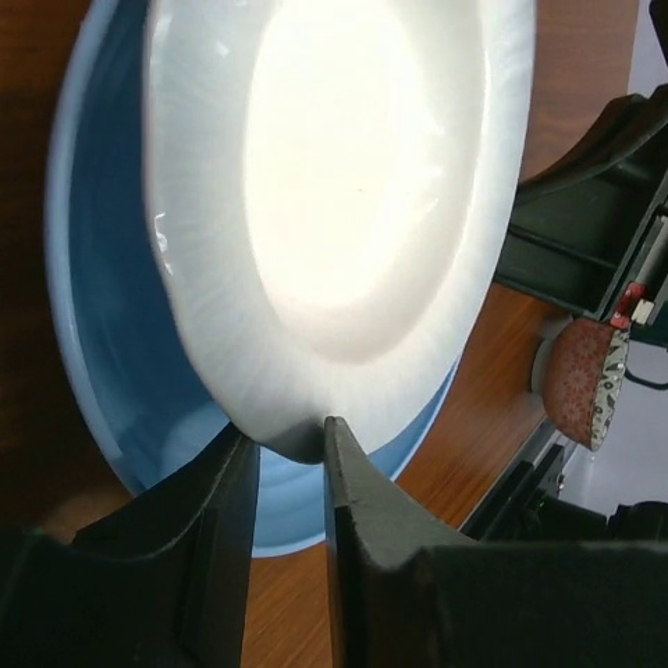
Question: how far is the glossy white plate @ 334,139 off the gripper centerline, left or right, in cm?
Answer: Right by 1.3 cm.

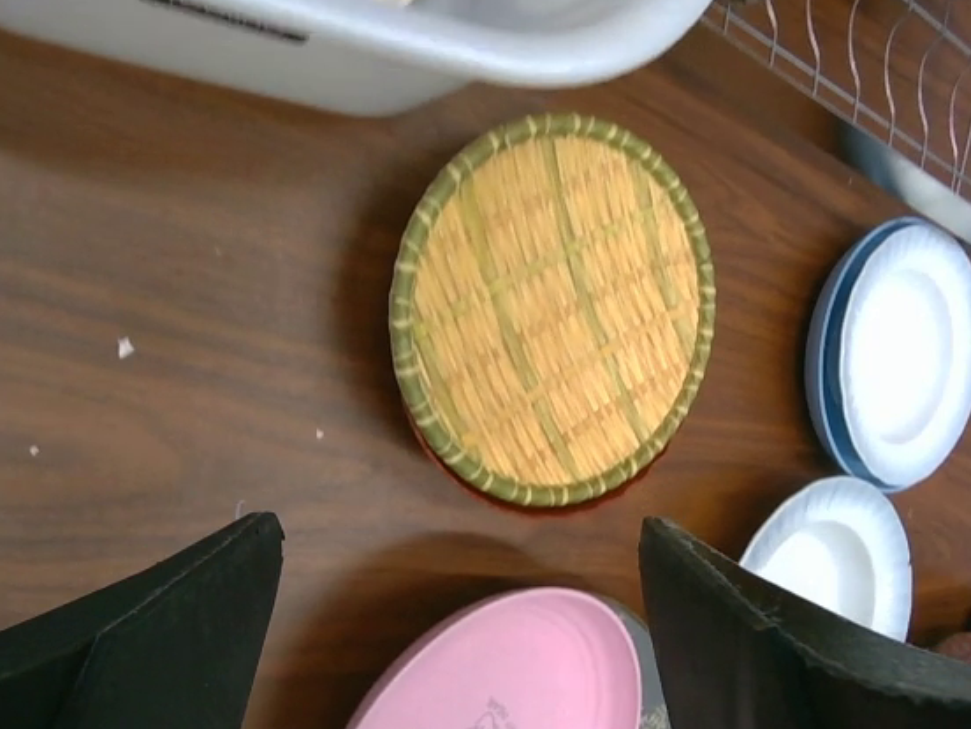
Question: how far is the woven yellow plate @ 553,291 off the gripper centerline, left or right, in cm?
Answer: Right by 3.6 cm.

